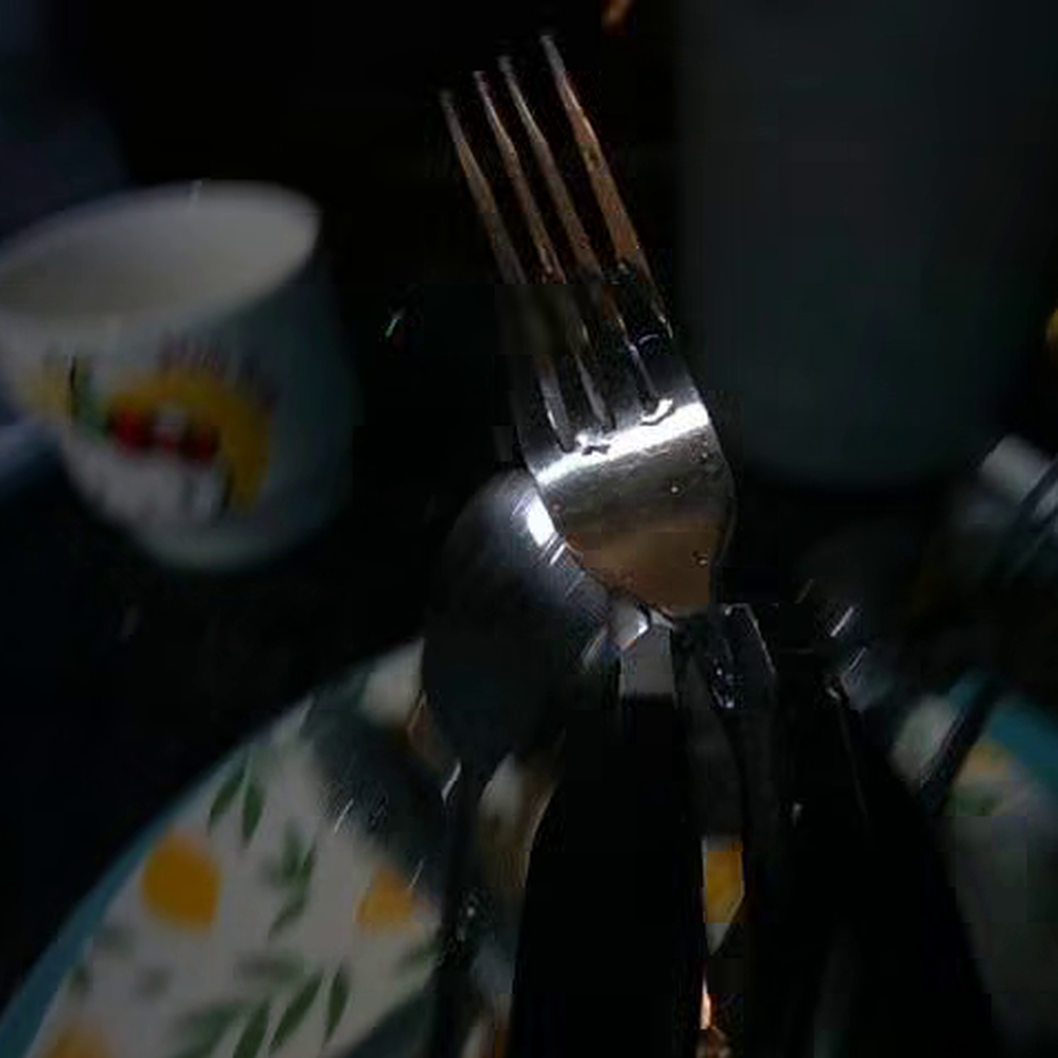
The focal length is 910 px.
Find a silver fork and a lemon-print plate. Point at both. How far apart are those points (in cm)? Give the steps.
Silver fork: pixel (619, 444), depth ≈ 12.3 cm
Lemon-print plate: pixel (253, 937), depth ≈ 15.5 cm
Difference in the image plane ≈ 10.4 cm
Depth difference = 15.5 − 12.3 = 3.2 cm
Total distance = √(difference in the image plane² + depth difference²) = √(10.4² + 3.2²) = 10.9 cm
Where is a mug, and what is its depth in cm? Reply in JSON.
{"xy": [189, 387], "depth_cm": 21.9}
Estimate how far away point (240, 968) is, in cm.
15.1
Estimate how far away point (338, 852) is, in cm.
16.6
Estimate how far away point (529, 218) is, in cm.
13.7
